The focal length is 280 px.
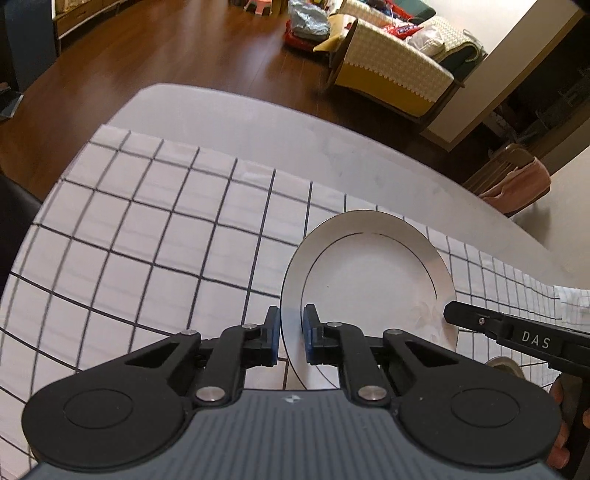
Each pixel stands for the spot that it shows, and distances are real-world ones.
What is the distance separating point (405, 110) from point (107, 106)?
5.993 ft

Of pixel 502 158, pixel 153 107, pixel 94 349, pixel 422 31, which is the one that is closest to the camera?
pixel 94 349

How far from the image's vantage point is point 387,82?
1445 millimetres

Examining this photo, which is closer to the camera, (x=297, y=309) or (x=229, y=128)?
(x=297, y=309)

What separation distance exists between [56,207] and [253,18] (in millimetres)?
2793

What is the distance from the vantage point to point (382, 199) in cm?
30.1

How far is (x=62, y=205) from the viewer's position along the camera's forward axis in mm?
176

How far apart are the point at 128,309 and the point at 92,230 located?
7.4cm

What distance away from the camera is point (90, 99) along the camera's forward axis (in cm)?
106.2

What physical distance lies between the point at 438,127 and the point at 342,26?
103.3 cm

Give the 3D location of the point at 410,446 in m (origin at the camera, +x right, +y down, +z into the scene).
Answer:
(0.023, 0.039, 0.039)

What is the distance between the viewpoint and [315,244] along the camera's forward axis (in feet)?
0.608

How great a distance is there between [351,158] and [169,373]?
0.302m

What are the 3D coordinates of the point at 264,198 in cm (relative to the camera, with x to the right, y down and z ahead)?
(-2.5, -4.2, 24.7)

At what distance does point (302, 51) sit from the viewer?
1.862m

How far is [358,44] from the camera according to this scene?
124.4 cm

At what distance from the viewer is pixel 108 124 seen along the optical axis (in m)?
0.222

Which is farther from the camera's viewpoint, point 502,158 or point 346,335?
point 502,158

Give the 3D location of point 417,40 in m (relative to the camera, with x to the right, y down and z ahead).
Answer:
(0.861, -1.408, 1.360)

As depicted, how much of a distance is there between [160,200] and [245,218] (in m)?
0.076

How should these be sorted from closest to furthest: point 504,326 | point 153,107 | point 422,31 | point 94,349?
point 504,326 → point 94,349 → point 153,107 → point 422,31

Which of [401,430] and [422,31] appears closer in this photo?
[401,430]

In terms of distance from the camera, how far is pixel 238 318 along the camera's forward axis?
0.197 meters
